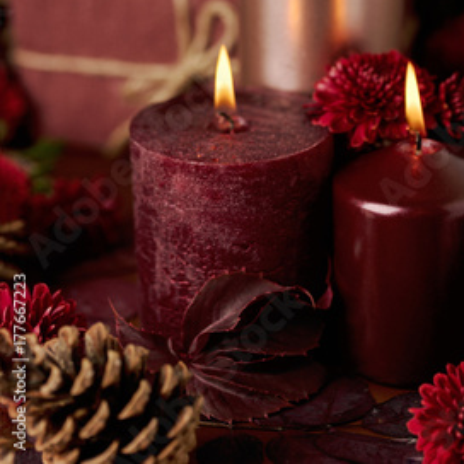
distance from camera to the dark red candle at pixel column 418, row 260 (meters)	0.578
